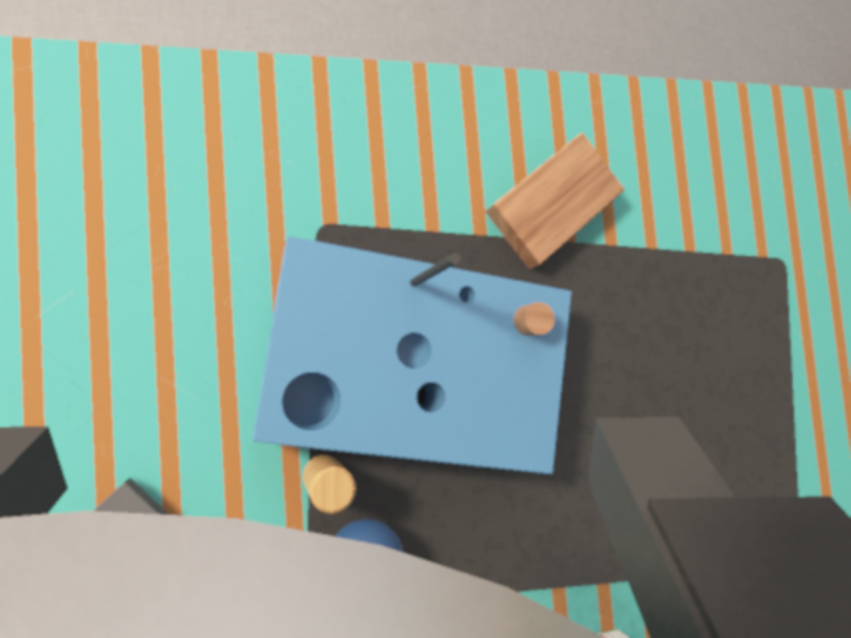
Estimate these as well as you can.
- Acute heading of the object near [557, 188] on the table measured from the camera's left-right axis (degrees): 40 deg
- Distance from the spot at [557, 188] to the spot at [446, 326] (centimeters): 11.9 cm
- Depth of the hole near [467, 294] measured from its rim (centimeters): 1.1 cm
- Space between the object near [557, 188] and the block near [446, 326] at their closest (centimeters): 1.7 cm
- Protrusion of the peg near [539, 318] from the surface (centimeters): 1.5 cm
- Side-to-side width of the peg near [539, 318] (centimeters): 1.7 cm
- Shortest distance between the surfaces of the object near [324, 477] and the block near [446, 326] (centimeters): 0.7 cm
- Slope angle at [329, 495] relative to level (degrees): 0 deg
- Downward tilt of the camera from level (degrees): 73 deg
